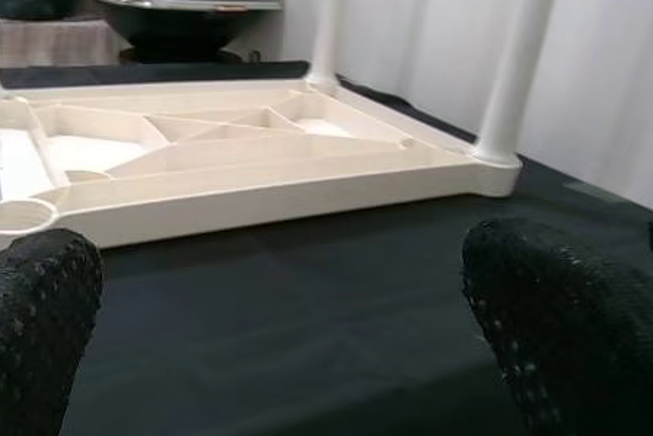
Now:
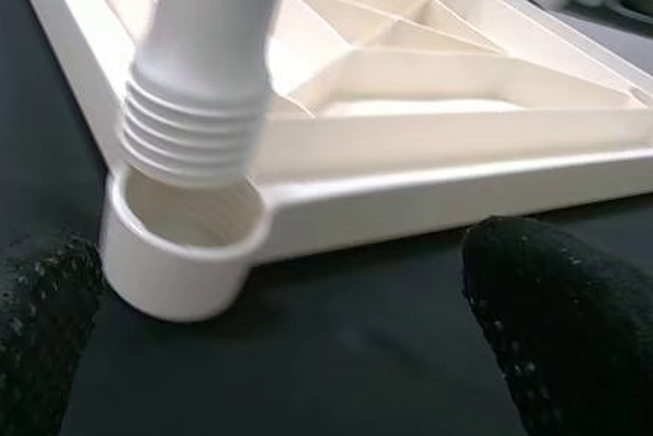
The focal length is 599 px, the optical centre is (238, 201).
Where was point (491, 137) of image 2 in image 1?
[254, 179]
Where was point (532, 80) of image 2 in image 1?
[327, 146]
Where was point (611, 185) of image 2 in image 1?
[346, 197]
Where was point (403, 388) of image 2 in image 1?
[125, 295]
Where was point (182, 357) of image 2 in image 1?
hidden
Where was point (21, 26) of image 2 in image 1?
out of view
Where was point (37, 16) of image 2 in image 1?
out of view
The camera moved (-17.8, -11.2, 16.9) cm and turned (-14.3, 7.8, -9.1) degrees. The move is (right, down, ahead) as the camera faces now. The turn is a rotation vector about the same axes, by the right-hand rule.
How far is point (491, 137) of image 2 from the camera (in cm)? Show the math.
In image 1: (254, 179)
Lens distortion: small
Without the rotation = (254, 179) rotated by (14.3, -7.8, 9.1) degrees = (187, 21)
Disparity in x = 187 - 491 = -304 px
Pixels from centre = 187 - 238 = -51 px
Depth = (focal length · move right - pixels from centre · move ahead) / disparity = (599 · (-17.8) - (-51) · 16.9) / (-304) = (-10662.2 - (-861.9)) / (-304) = -9800.3 / (-304) = 32.2 cm
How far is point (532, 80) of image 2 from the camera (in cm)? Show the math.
In image 1: (327, 146)
Lens distortion: small
Without the rotation = (327, 146) rotated by (14.3, -7.8, 9.1) degrees = (267, 0)
Disparity in x = 267 - 532 = -265 px
Pixels from centre = 267 - 238 = 29 px
Depth = (focal length · move right - pixels from centre · move ahead) / disparity = (599 · (-17.8) - 29 · 16.9) / (-265) = (-10662.2 - 490.1) / (-265) = -11152.3 / (-265) = 42.1 cm
